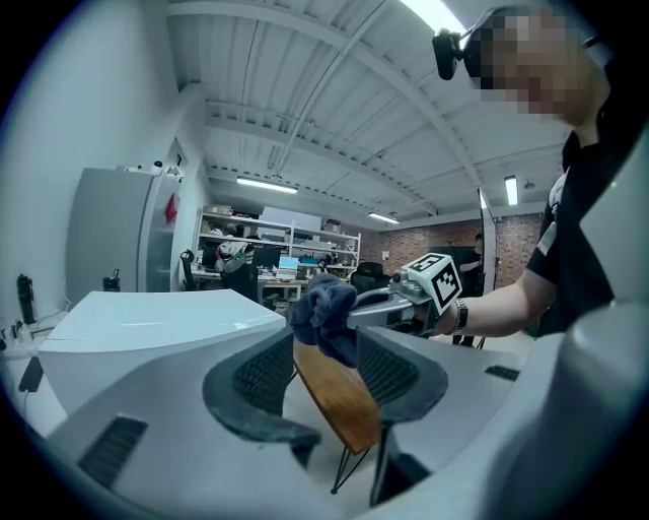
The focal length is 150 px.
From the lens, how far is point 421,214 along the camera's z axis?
4.178 m

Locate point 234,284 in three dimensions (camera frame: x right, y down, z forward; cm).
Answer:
(-95.2, 33.2, 147.0)

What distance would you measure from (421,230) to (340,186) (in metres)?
2.799

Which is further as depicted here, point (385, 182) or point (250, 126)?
point (385, 182)

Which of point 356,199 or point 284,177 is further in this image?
point 356,199

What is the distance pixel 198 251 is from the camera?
249.4 centimetres

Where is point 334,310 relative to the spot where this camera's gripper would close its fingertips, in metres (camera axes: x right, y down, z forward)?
(0.004, 0.020, 0.080)

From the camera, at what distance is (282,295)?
10.594 ft

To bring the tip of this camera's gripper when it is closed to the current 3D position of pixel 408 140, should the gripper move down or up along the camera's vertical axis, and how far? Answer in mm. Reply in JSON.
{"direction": "up", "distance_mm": 1636}

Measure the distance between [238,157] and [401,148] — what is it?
2836mm

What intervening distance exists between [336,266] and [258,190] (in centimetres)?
269.1

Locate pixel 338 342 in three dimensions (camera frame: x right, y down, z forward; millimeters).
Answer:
(18, 121, 190)

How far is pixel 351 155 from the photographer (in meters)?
2.289

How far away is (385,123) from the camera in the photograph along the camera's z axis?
4.931 ft

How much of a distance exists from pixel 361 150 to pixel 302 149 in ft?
3.014

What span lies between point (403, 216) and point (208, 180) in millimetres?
5452

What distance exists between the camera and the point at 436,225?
3800mm

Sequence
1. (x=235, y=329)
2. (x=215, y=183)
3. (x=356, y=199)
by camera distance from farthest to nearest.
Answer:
(x=356, y=199), (x=215, y=183), (x=235, y=329)

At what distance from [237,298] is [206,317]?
16.5cm

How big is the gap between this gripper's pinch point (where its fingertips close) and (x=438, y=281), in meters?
0.173

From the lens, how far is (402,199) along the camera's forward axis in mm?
3582

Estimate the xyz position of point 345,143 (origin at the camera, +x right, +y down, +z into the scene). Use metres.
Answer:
(0.308, -1.656, 2.013)

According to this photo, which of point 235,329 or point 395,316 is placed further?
point 235,329

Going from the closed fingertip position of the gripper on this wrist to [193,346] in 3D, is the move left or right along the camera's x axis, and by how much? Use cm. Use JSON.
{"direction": "left", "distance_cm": 21.5}

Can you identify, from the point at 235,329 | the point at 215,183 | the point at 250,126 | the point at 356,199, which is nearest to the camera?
the point at 235,329

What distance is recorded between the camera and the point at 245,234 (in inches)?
126.15

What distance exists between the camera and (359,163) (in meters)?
2.443
